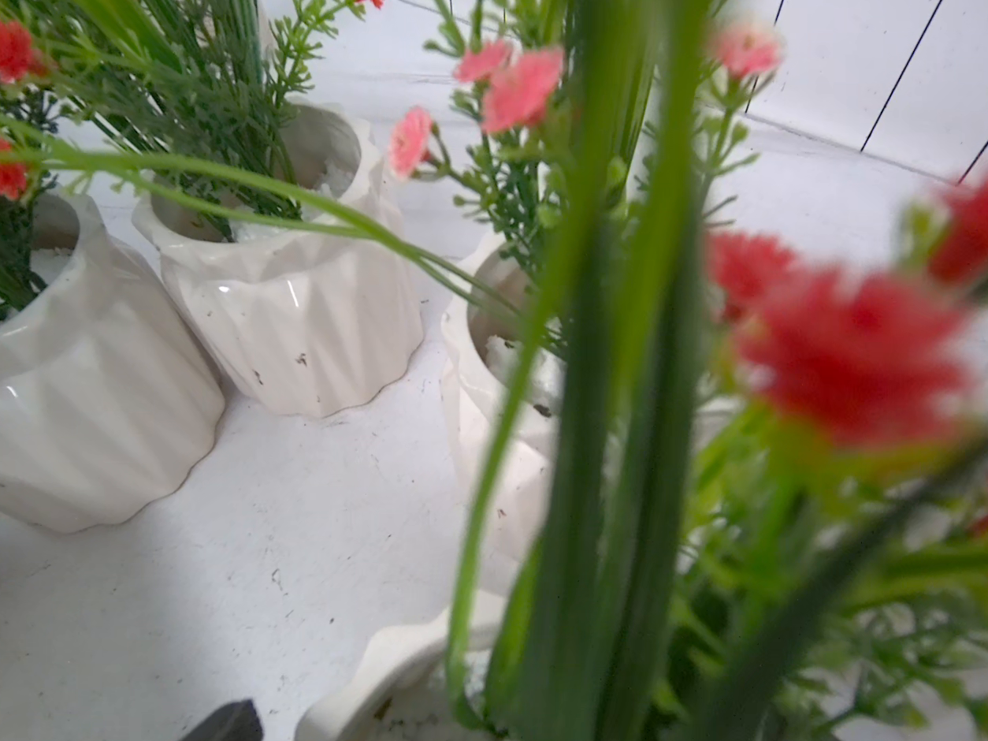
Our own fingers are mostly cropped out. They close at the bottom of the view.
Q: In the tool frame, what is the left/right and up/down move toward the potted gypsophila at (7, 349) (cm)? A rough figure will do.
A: left by 14 cm; up by 4 cm
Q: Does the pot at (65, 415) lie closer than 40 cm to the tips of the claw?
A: yes
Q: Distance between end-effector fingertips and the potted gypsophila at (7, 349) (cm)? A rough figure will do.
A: about 17 cm
